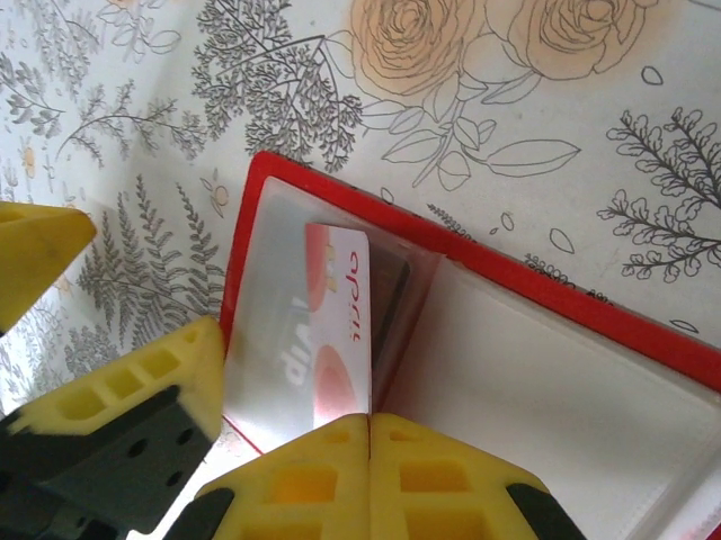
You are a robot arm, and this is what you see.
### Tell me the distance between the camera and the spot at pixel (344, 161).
13.1 centimetres

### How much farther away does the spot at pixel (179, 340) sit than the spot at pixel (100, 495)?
2.9 centimetres

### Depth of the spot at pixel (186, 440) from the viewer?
13.7 centimetres

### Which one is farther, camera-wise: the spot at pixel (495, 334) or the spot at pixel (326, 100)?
The spot at pixel (326, 100)

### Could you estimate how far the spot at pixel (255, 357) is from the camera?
16.1 centimetres

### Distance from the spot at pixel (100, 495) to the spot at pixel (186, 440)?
2.7 centimetres

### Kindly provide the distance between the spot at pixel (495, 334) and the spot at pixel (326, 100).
8.4 centimetres

